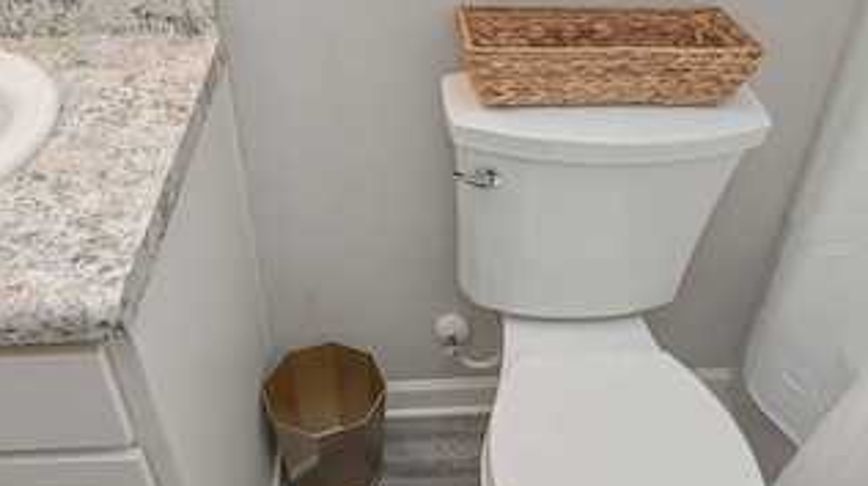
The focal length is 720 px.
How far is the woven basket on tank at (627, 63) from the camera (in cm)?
94.5
